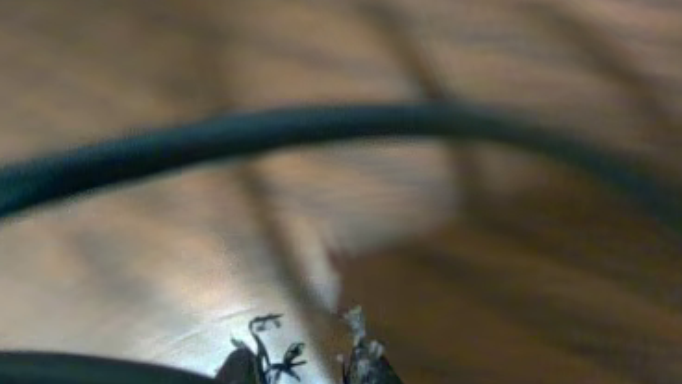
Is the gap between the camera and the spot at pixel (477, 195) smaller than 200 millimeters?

Yes.

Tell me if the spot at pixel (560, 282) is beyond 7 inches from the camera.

No.

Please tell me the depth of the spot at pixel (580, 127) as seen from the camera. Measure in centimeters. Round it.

11

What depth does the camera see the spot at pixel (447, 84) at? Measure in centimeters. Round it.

12

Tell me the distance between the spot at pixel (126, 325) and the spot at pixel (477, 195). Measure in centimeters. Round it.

8

